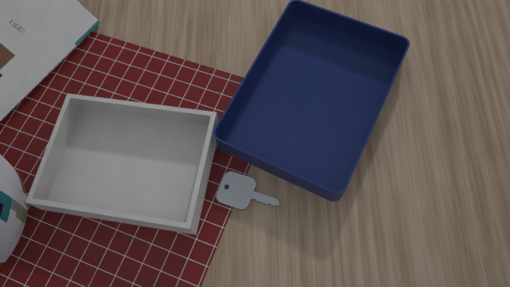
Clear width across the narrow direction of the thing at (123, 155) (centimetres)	9
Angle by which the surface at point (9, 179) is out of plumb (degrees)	7
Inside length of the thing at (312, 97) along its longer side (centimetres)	15
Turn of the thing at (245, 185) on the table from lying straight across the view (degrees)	20
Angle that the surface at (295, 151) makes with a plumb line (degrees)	90
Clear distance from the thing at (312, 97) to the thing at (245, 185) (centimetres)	1
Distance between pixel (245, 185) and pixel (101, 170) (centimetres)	12
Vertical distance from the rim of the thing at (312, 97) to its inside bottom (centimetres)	2
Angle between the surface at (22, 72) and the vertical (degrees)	52
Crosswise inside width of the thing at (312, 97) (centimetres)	11
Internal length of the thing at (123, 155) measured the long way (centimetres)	12
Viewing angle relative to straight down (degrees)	23
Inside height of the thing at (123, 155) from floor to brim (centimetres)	2
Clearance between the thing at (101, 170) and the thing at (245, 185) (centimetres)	1
